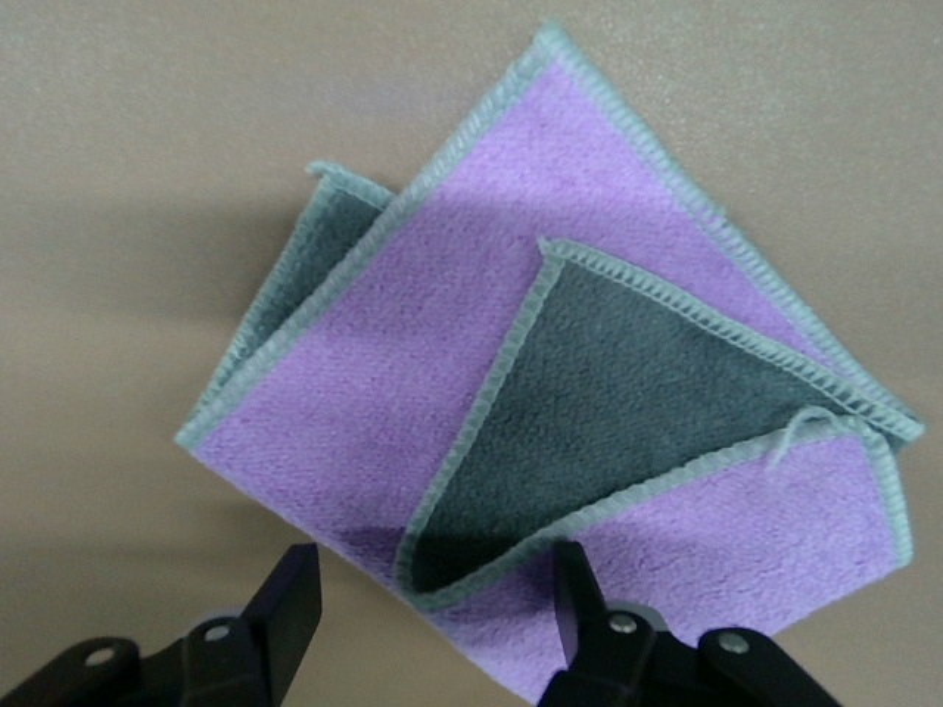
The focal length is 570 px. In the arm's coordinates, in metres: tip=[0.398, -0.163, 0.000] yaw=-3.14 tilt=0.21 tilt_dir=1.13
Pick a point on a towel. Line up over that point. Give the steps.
Towel: pixel (516, 354)
Spot straight below the gripper: (439, 554)
Gap right in the picture: about 0.021 m
Gap up in the picture: about 0.061 m
Picture right, in the arm's axes = (cos(yaw), sin(yaw)) = (cos(-3.14), sin(-3.14)) = (-1.000, -0.002)
Picture up, in the arm's axes = (-sin(yaw), cos(yaw)) = (0.002, -1.000)
Move = gap right * picture right + gap up * picture up = 0.021 * (-1.000, -0.002) + 0.061 * (0.002, -1.000) = (-0.021, -0.061) m
New position = tip + move = (0.398, -0.163) + (-0.021, -0.061) = (0.377, -0.224) m
Distance to move = sqrt((-0.021)^2 + (-0.061)^2) = 0.065 m
Lined up before moving (within 0.02 m)? 0.065 >= 0.02, so no
